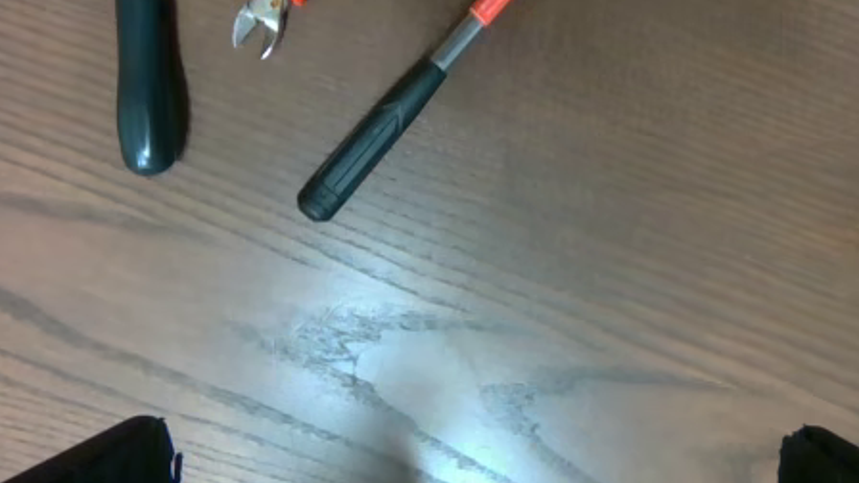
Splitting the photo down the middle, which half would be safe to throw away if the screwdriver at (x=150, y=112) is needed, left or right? right
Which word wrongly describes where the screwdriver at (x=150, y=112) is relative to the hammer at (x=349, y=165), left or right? right
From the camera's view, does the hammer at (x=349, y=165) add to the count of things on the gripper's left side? yes
